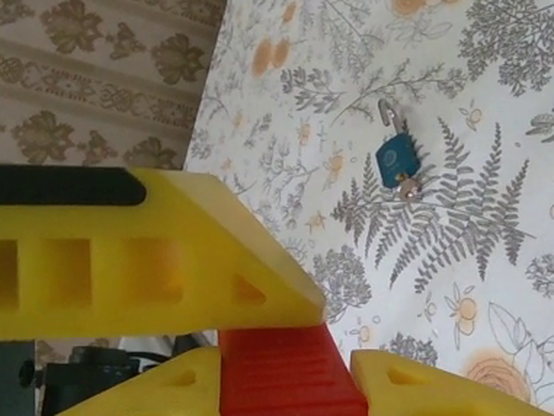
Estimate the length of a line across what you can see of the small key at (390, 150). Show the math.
Physical span ≈ 2.4 cm
Edge pixels: (376, 155), (414, 144)
Span in the image = √((414 − 376)² + (155 − 144)²) = 40 px
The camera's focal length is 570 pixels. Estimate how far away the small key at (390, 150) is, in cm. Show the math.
Distance from the camera = focal length × physical span / span in the image = 570 × 2.4 / 40 = 34.2 cm
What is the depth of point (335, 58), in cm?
43.9
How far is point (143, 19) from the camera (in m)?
0.724
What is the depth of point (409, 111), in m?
0.349
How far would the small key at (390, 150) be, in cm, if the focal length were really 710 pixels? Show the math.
Distance from the camera = focal length × physical span / span in the image = 710 × 2.4 / 40 = 42.6 cm
